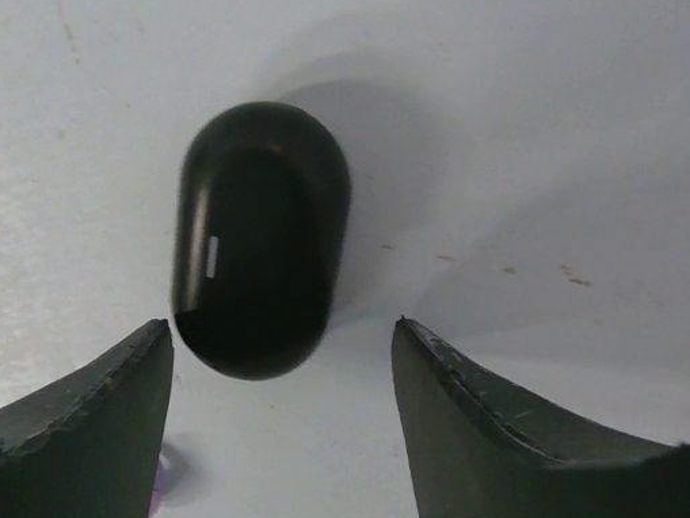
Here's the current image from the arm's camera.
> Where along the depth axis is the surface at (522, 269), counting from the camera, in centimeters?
15 cm
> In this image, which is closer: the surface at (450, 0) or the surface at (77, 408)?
the surface at (77, 408)
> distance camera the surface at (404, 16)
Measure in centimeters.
13 cm
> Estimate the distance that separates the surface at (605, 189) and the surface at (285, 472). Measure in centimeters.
11 cm
